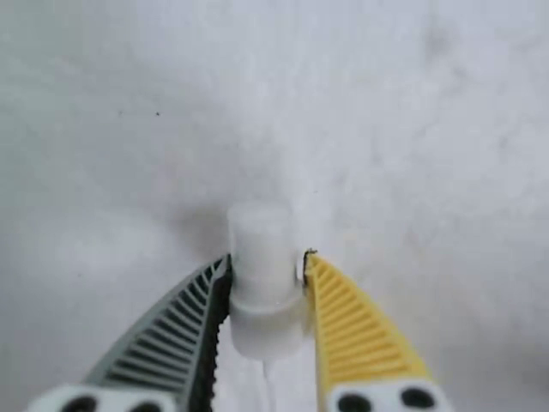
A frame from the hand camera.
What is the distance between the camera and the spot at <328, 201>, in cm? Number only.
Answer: 13.8
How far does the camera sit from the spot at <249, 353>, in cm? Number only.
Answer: 12.0
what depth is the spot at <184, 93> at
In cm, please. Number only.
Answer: 13.2
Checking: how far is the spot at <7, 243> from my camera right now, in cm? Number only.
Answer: 14.1
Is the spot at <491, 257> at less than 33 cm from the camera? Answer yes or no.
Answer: Yes.
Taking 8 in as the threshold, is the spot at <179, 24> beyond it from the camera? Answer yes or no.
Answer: No.
